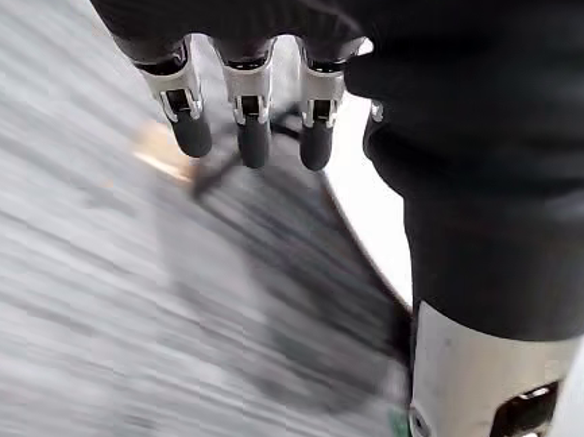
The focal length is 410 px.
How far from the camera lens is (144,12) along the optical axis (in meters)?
0.09

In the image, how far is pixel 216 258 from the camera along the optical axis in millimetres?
906

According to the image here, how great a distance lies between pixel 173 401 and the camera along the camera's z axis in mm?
681

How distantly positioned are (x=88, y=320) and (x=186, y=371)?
7.58 inches

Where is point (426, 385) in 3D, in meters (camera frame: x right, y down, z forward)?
(0.029, 0.035, 0.083)

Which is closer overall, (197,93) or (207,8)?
(207,8)

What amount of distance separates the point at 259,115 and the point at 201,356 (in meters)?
0.68

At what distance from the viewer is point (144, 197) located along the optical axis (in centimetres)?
87.7

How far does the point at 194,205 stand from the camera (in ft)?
3.11

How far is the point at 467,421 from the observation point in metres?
0.08

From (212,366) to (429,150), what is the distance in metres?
0.78

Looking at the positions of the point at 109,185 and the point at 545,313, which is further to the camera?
the point at 109,185

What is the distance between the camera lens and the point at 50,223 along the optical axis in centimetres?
71.9

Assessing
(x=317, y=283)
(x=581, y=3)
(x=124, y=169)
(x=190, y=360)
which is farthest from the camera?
(x=317, y=283)

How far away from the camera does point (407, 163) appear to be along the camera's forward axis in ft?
0.23

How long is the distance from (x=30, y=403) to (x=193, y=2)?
66.4cm

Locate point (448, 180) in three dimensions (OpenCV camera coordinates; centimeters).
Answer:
(2.5, -0.6, 6.5)

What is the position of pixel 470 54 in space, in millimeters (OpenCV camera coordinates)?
(24, -22, 58)

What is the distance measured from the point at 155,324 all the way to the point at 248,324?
0.675 ft

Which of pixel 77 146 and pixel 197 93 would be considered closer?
pixel 197 93

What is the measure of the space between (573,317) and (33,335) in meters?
0.71

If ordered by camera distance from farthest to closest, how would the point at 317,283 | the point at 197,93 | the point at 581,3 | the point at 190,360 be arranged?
the point at 317,283 > the point at 190,360 > the point at 197,93 > the point at 581,3

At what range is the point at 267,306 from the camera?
923 millimetres
